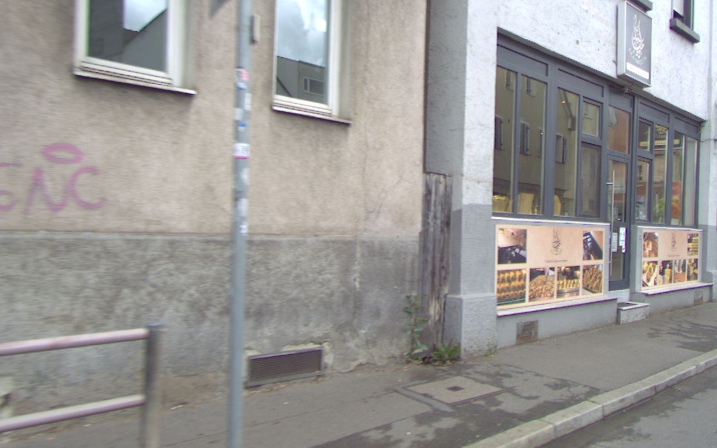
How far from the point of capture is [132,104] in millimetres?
4029

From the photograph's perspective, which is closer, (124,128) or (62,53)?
(62,53)

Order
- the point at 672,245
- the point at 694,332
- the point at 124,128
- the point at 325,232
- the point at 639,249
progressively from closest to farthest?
the point at 124,128 < the point at 325,232 < the point at 694,332 < the point at 639,249 < the point at 672,245

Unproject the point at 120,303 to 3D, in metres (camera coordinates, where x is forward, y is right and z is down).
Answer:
(3.97, -1.65, 0.54)

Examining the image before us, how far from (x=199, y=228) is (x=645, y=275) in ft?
26.7

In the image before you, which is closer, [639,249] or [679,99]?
[639,249]

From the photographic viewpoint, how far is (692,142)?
1205cm

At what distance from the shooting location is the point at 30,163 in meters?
3.62

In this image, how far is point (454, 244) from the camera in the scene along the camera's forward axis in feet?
20.9

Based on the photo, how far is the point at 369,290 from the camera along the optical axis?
546 centimetres

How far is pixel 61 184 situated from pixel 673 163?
10.5m

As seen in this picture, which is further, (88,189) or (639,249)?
(639,249)

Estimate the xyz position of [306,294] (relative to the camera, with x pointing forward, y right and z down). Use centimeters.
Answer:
(502, -45, 59)

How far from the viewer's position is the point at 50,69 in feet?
12.1

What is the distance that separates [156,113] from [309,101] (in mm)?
1587

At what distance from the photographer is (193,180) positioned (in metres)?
4.35

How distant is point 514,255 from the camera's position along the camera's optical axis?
279 inches

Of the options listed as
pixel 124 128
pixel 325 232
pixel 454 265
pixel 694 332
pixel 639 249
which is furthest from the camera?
pixel 639 249

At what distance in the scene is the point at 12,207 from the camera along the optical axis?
3.54 metres

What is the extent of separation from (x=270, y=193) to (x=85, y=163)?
4.78 ft

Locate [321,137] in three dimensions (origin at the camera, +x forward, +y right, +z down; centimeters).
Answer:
(507, -33, -73)

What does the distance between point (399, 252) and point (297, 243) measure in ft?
4.06

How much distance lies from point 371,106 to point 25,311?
3.31m
